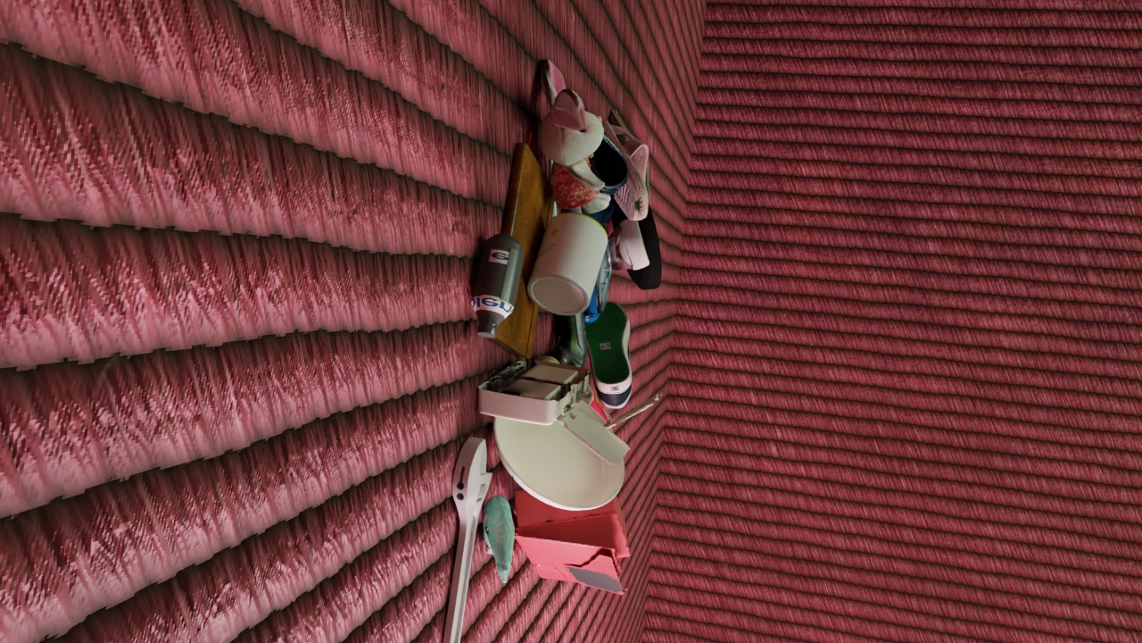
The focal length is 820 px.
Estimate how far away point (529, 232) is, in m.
1.02
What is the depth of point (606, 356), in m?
1.38
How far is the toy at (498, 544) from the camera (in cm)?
95.3
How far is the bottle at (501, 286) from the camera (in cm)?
87.0
